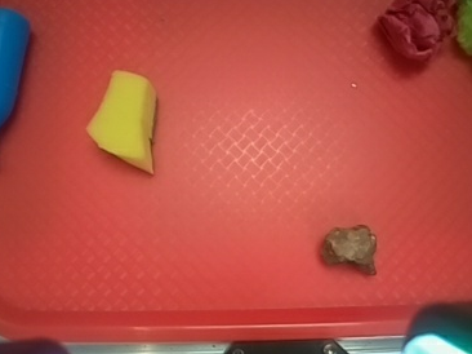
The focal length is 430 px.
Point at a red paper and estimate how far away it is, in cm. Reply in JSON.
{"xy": [414, 23], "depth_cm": 27.5}
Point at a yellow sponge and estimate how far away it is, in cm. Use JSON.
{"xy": [124, 120], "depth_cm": 26.8}
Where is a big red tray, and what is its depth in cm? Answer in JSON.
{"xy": [248, 295], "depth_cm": 28.8}
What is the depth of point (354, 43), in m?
0.307
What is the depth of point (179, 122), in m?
0.297
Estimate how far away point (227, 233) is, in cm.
29.2
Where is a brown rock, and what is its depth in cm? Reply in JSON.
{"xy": [350, 247], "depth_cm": 27.3}
